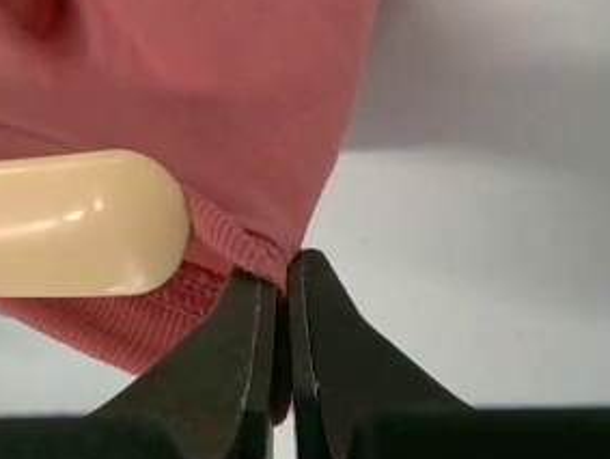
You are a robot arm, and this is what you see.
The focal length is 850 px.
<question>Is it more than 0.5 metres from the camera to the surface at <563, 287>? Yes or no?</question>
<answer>No.</answer>
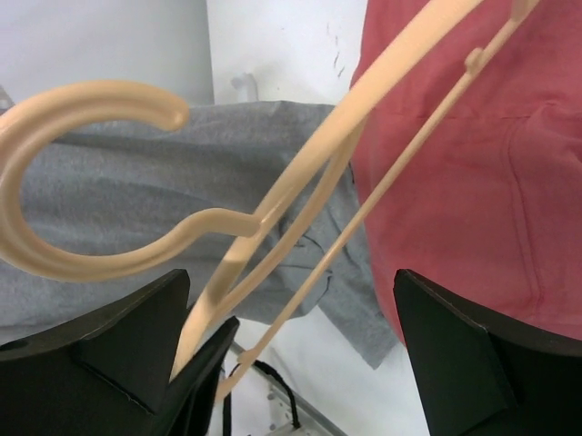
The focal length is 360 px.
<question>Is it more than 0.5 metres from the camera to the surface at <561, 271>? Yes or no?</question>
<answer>No.</answer>
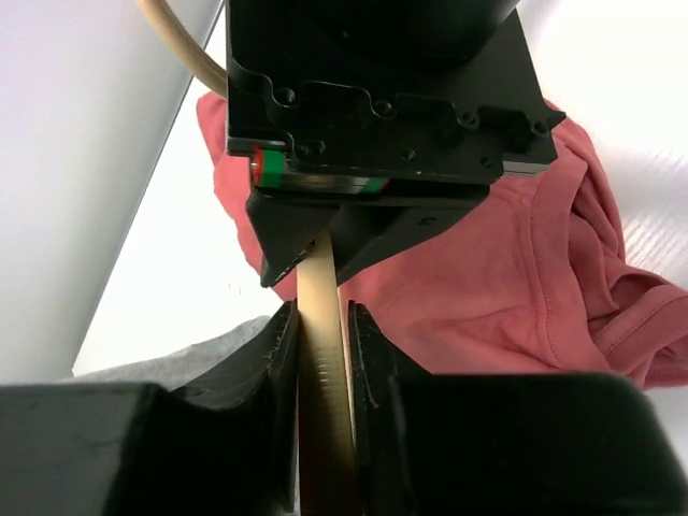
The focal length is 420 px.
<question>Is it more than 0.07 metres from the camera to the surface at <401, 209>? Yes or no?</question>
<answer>Yes.</answer>
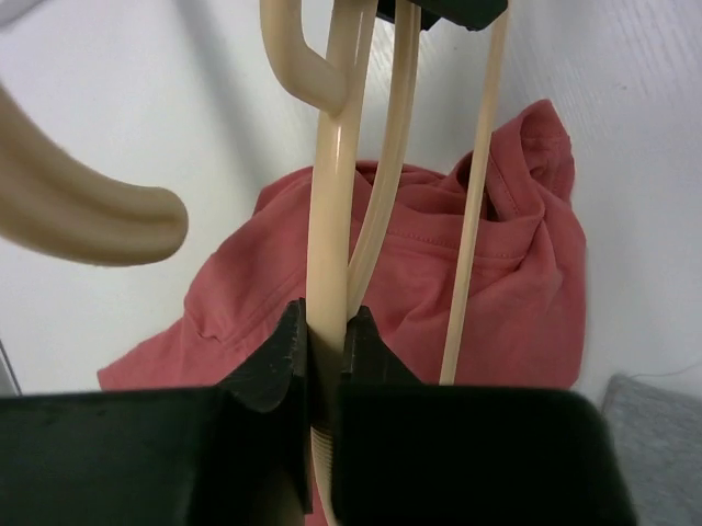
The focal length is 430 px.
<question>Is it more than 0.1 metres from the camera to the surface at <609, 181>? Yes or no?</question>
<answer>Yes.</answer>
